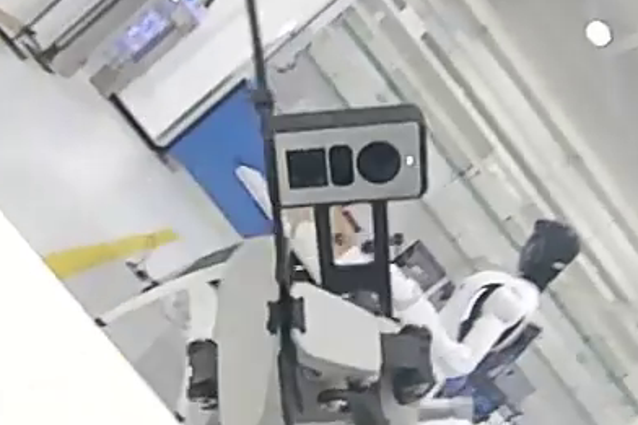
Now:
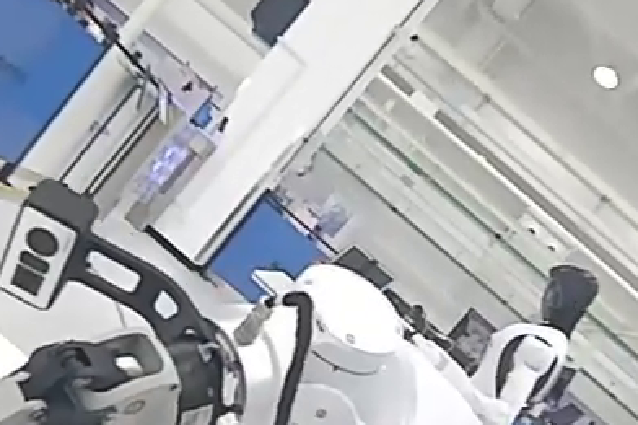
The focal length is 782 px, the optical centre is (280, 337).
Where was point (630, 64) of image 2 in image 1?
[624, 24]
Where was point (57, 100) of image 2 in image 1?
out of view
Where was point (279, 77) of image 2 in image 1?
out of view
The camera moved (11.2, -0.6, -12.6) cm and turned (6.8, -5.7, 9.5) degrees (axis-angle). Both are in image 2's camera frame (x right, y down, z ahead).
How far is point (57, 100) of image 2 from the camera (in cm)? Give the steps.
In image 1: out of view, so can't triangulate
Depth by eye ≈ 444.7 cm
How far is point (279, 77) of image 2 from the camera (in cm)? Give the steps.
In image 1: out of view, so can't triangulate
Depth by eye ≈ 409.5 cm
